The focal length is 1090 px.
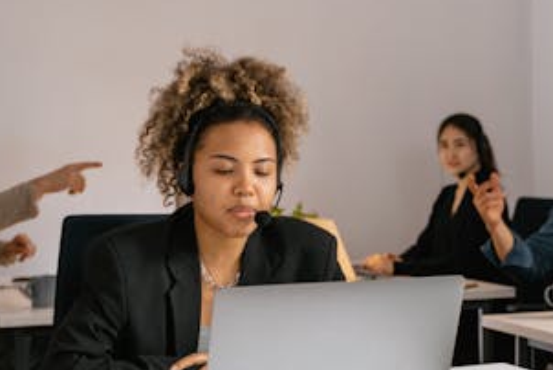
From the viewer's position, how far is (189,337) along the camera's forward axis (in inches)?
77.0

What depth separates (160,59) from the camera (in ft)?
15.2

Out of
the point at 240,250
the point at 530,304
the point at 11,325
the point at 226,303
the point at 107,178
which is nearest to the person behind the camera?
the point at 226,303

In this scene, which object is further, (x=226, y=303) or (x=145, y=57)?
(x=145, y=57)

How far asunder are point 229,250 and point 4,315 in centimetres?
120

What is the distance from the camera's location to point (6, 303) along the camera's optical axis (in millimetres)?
3331

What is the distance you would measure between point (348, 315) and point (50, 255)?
324cm

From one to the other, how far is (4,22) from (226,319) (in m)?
3.35

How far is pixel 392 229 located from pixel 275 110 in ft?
9.44

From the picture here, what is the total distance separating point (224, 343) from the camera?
1.32 meters

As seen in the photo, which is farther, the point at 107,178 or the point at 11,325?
the point at 107,178

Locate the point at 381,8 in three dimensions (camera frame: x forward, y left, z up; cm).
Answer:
(499, -48, 81)

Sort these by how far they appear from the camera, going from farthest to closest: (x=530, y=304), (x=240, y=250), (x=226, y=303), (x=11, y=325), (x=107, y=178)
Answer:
(x=107, y=178)
(x=530, y=304)
(x=11, y=325)
(x=240, y=250)
(x=226, y=303)

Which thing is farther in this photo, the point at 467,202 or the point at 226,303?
the point at 467,202

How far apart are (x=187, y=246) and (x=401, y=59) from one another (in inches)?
126

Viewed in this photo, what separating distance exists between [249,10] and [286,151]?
268 cm

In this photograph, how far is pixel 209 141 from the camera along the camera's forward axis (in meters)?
2.05

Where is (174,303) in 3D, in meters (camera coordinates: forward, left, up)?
(1.94, 0.18, -0.21)

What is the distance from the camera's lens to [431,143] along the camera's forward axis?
506 centimetres

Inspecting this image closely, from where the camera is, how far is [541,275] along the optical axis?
329 cm

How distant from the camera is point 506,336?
3957 millimetres

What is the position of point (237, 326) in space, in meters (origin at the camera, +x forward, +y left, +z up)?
(1.32, 0.05, -0.17)

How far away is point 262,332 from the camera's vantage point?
1.34 m
